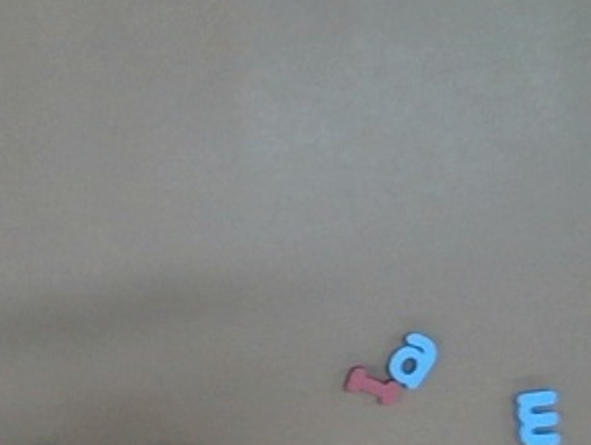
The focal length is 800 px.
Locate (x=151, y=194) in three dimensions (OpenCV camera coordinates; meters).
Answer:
(-0.092, -0.017, 0.505)

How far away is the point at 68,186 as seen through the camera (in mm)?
502

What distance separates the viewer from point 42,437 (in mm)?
504

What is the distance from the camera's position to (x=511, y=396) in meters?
0.521

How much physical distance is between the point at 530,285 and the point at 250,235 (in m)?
0.179

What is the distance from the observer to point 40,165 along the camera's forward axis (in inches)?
19.73

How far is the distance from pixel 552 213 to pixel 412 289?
0.098m

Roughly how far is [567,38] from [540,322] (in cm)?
17.5

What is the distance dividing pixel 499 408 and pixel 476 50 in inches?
8.87

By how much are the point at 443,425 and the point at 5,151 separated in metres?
0.333

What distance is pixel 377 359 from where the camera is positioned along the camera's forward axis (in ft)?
1.692

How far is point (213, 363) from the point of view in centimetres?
51.0

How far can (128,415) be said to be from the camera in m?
0.507

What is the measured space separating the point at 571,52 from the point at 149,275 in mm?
294

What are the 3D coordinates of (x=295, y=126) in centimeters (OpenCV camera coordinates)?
(-0.1, -5.9, 51.0)

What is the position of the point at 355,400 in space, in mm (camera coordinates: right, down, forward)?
(38, 116, 515)

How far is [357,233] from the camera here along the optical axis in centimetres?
51.3

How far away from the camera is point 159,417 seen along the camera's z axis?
50.8 cm
